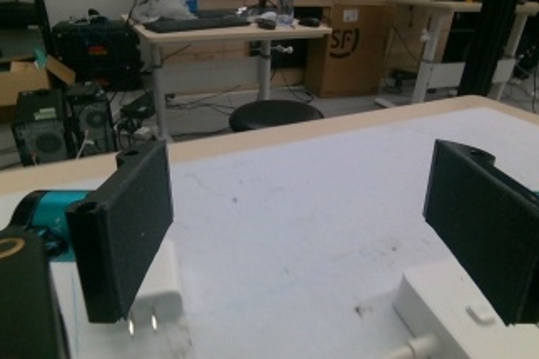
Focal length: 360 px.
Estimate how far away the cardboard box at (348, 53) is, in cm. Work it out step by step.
True size ≈ 63.9 cm
Opposite edges: (343, 95), (354, 6)
Apparent size = √((354 - 343)² + (95 - 6)²) = 90 px
Distance = focal length × true size / apparent size = 360 × 63.9 / 90 = 255.6 cm
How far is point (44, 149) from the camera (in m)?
1.359
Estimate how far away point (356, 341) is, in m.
0.224
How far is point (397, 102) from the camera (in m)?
2.713
